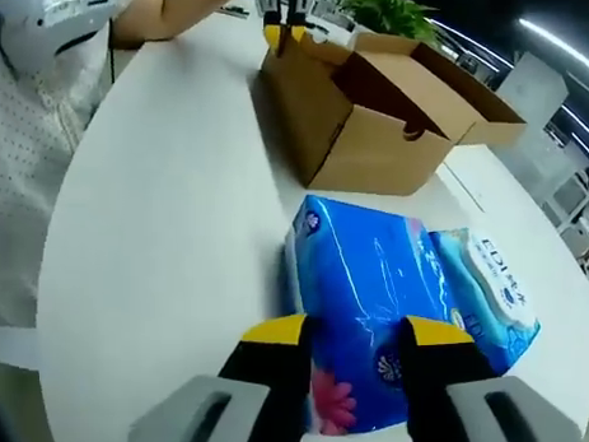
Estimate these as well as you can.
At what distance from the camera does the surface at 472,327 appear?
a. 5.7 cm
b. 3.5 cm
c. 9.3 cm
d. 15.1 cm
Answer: d.
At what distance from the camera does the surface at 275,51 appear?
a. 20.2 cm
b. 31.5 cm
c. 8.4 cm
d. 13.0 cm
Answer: b.
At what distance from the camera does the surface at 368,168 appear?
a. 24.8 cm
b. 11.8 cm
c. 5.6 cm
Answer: a.
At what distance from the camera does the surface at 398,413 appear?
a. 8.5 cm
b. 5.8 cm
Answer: a.
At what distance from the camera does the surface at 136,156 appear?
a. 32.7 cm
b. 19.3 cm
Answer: b.
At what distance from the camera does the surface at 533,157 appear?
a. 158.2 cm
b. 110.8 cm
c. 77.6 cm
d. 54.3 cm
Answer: c.
